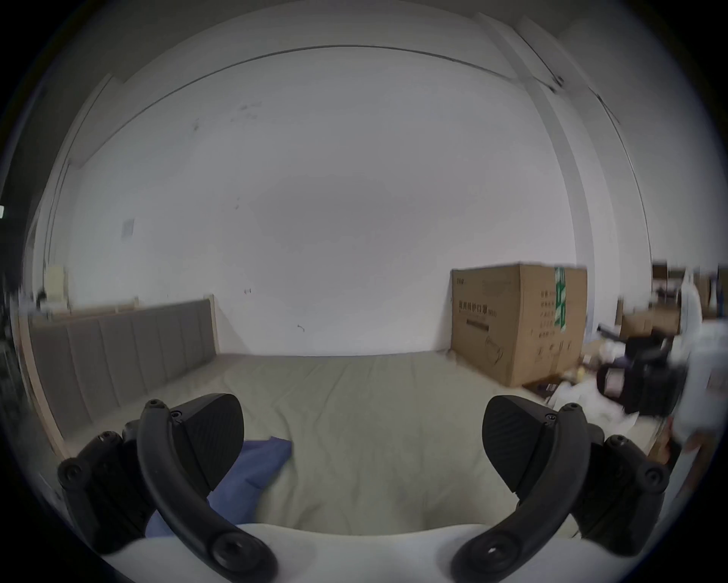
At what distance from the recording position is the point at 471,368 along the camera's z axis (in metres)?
0.95

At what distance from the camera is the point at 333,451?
1.471 feet

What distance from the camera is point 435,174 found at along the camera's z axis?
1.26 metres

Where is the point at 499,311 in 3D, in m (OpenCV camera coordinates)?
(0.581, 0.084, 0.812)

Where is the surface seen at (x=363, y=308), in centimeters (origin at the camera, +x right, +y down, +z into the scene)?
(-0.3, 9.3, 126.8)

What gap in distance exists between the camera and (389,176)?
124.3 cm

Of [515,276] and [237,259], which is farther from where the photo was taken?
[237,259]

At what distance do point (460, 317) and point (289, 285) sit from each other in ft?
3.39

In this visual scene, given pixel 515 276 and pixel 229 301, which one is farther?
pixel 229 301

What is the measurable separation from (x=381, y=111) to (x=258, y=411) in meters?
1.89

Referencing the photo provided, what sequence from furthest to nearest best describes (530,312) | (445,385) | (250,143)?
(250,143) → (445,385) → (530,312)

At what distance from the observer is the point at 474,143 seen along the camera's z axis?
125.6cm

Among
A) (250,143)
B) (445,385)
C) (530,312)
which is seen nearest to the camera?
(530,312)

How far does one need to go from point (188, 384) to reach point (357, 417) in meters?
0.76

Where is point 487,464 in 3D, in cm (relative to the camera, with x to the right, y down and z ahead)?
(29.2, 40.8, 34.5)

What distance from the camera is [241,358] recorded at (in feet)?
3.68

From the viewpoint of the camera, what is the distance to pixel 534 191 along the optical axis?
1289 millimetres

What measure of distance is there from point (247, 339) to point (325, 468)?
3.504 feet

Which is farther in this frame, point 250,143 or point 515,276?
point 250,143

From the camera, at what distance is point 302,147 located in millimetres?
1196

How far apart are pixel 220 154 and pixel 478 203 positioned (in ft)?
6.24

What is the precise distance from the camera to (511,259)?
1.31 metres

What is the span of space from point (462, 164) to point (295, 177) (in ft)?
3.78
